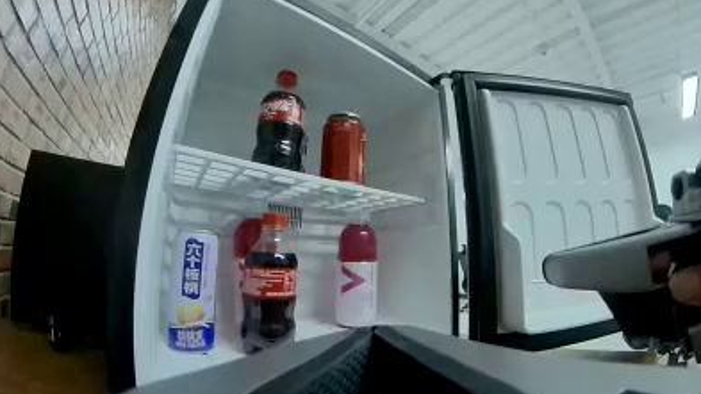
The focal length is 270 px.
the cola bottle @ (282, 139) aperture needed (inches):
2.2
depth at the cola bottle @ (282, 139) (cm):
31.8
